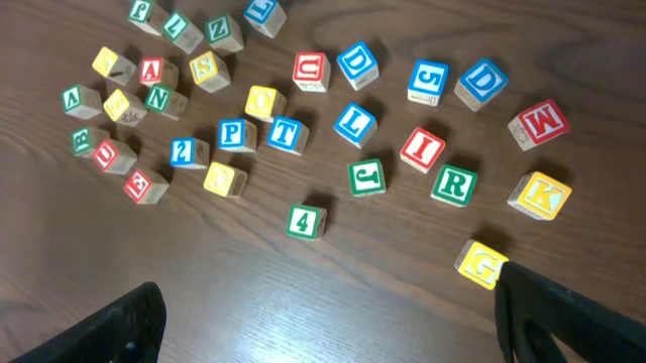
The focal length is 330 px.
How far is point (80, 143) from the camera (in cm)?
39.8
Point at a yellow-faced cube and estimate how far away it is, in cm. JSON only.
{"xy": [478, 262], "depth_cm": 27.0}
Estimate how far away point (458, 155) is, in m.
0.31
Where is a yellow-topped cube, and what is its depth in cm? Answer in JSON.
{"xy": [265, 101], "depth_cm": 33.8}
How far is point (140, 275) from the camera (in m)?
0.39
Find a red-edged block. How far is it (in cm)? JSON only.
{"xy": [422, 149], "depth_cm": 29.2}
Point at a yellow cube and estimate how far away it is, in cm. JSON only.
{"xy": [225, 180], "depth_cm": 34.0}
